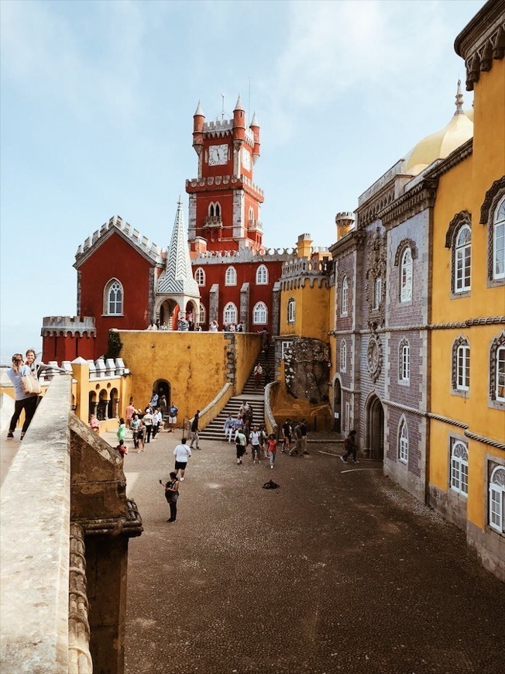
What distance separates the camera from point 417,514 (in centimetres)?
1567

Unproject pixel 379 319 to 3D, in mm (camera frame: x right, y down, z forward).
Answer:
(5280, -722, 21484)

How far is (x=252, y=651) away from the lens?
8.67 meters

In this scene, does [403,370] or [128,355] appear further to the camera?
[128,355]

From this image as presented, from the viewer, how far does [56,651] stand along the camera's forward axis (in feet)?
6.43

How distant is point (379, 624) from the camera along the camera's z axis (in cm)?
950

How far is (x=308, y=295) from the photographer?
31172 mm

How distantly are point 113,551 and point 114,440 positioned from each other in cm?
2027

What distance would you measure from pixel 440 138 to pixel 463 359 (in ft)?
31.9

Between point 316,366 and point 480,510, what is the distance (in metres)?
18.1

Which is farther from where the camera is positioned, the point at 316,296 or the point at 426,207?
the point at 316,296

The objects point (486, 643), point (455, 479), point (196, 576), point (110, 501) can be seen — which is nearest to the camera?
point (110, 501)

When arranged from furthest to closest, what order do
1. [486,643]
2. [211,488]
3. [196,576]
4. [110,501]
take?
[211,488] > [196,576] > [486,643] > [110,501]

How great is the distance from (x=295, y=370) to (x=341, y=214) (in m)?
10.9

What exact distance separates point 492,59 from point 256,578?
12.9 metres

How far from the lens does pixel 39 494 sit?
335cm

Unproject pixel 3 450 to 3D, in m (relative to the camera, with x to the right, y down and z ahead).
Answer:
(-3.25, 1.48, 6.76)

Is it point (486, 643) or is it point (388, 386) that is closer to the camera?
point (486, 643)

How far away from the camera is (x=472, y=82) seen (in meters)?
12.9

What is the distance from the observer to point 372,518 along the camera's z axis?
15.1 m

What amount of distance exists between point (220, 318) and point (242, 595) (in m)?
30.2

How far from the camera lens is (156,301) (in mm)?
32594

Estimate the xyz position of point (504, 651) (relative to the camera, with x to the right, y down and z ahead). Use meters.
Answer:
(4.28, 5.33, 8.80)
